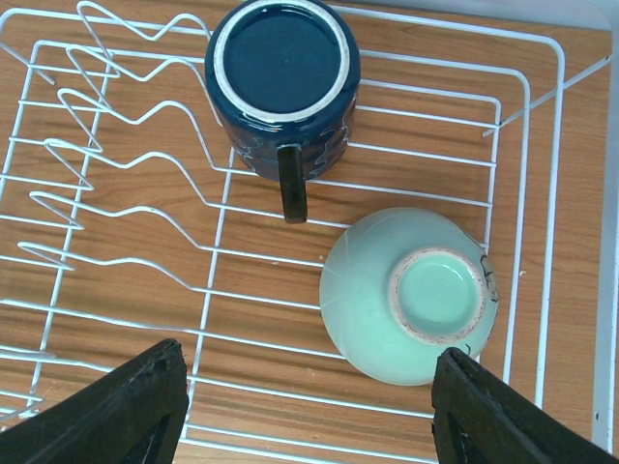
Find x, y, z, in mm, such that the pale green cup is at the fingertip point plus (x, y, z) along the camera axes x forward, y right, z down.

110, 53, 1

Starting at the gripper's fingertips, how far do you go along each camera axis (x forward, y right, z down) to get to the dark blue mug? Answer in mm as x, y, z.

101, -15, -120

